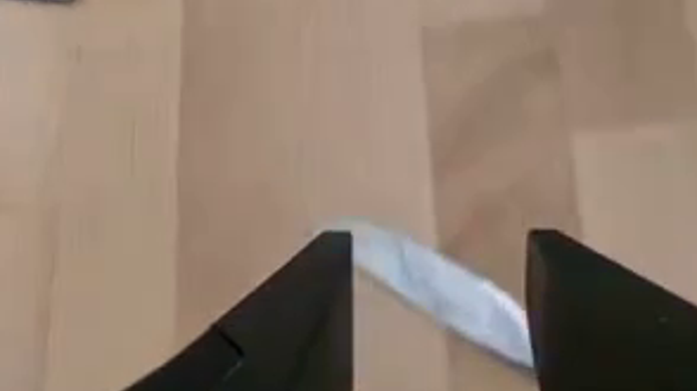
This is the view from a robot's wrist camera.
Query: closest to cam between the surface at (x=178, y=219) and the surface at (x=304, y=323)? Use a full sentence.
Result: Looking at the surface at (x=178, y=219) and the surface at (x=304, y=323), what sits nearer the lens is the surface at (x=304, y=323).
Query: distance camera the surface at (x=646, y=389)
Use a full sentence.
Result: The surface at (x=646, y=389) lies at roughly 7.2 cm from the camera.
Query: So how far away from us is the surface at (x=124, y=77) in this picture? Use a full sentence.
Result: The picture puts the surface at (x=124, y=77) at a depth of 30.2 cm.
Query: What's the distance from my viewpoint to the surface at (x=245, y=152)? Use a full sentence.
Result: From the lens, the surface at (x=245, y=152) is about 28.3 cm away.
